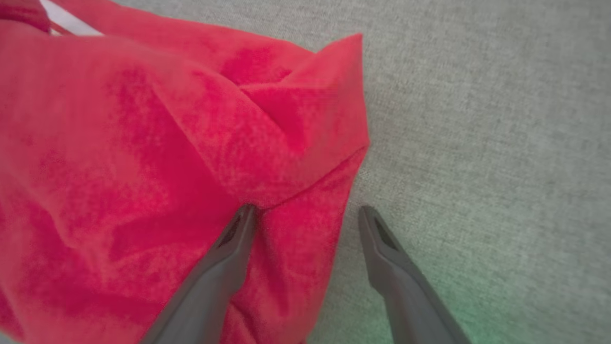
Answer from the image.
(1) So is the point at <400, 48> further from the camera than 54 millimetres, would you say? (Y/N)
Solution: Y
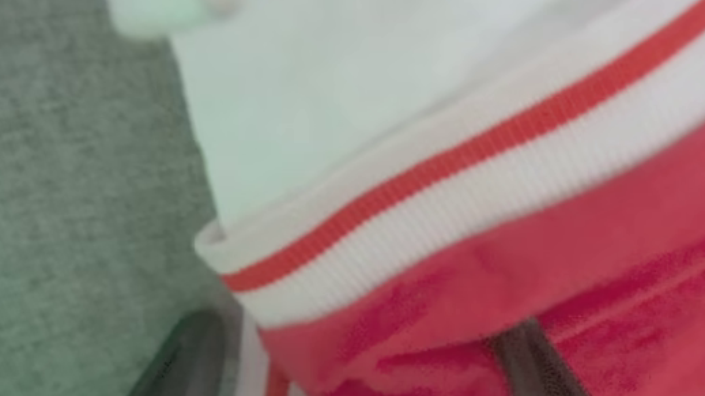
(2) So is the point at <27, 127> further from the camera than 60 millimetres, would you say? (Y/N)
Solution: Y
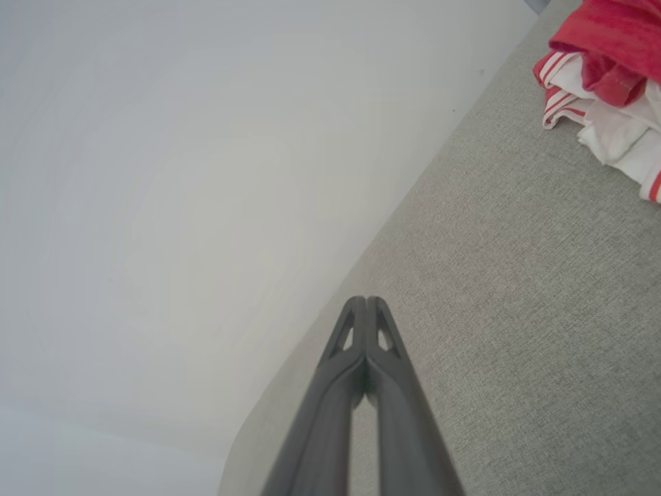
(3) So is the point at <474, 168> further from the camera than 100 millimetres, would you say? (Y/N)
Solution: Y
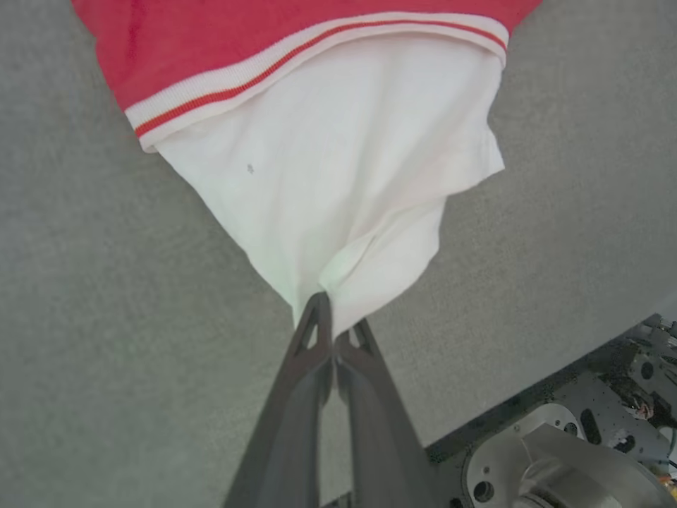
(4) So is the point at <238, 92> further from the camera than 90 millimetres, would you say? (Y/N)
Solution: Y
